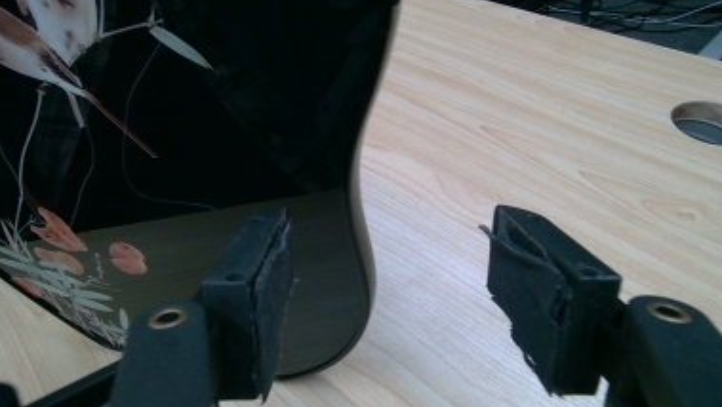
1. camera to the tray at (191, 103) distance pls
113 mm
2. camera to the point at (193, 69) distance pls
106 mm
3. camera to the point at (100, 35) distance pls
105 mm
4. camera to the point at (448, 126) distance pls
312 mm
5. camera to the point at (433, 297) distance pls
222 mm
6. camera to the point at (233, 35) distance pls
97 mm
